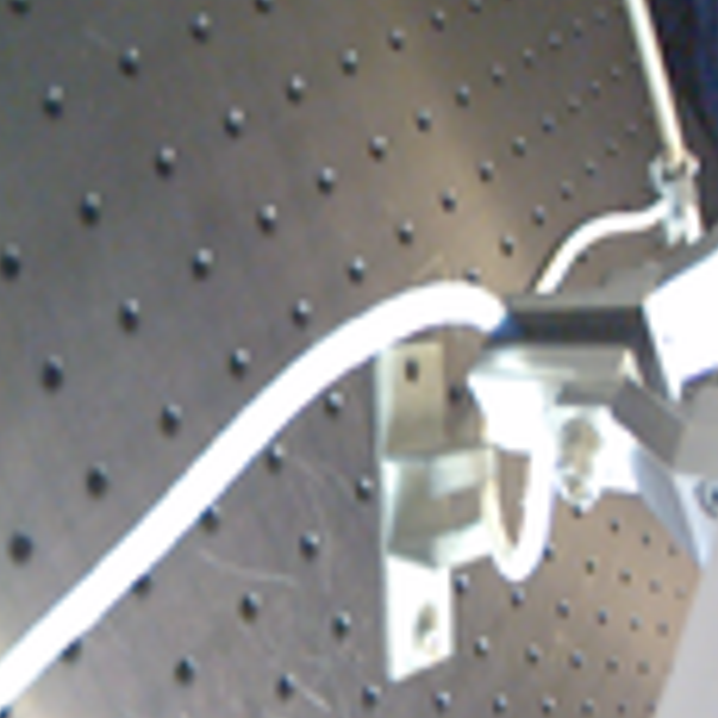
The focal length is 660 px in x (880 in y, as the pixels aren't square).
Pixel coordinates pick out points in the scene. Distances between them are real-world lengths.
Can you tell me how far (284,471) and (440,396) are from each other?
64 mm

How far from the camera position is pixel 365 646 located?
0.693ft

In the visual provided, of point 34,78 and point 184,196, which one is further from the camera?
point 184,196

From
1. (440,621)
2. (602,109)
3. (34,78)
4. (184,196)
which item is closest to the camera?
(34,78)

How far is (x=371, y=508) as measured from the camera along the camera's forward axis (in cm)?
21.5

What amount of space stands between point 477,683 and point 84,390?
169 mm

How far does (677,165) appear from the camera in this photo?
1.132ft

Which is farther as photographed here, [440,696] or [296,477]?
[440,696]

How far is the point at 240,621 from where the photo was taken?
0.608ft

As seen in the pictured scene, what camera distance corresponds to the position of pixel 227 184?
0.188 m

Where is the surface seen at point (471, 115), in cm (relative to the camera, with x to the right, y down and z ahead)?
(4.4, -7.2, 25.0)

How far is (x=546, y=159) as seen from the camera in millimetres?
277

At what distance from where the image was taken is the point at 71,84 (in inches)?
6.32

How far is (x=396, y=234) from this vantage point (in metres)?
0.225

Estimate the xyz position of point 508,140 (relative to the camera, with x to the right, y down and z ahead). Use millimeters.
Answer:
(62, -68, 263)

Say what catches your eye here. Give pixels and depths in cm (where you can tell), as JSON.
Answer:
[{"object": "clip", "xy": [440, 483], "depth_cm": 19.7}, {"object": "cable", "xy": [315, 377]}]

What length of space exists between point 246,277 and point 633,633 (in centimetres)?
24.9

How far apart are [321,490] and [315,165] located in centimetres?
7.7
